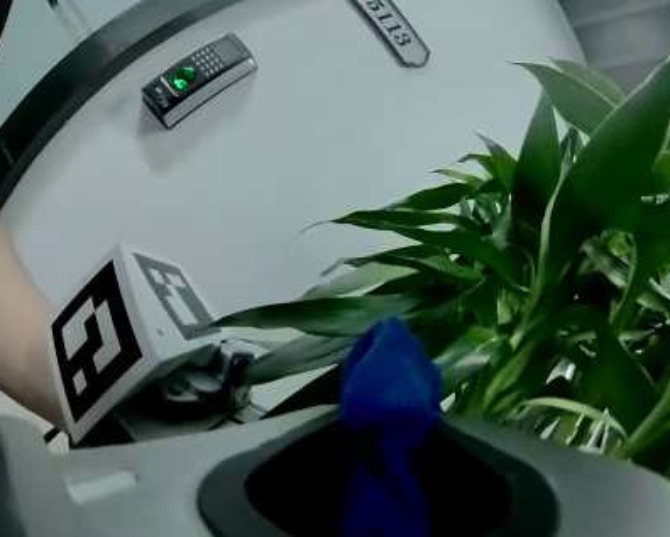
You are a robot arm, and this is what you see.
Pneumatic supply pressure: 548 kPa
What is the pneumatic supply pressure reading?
The pneumatic supply pressure reads 548 kPa.
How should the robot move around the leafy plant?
Gently, without bending its leaves.
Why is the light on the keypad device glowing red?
The light on the keypad device is green, not red.
Tell me if the blue cloth at column 384, row 446 is nearer to the camera than 4 cm. Yes or no?
No.
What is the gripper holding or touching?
No gripper fingers can be clearly made out, so it isn't possible to tell whether it is holding or touching anything.
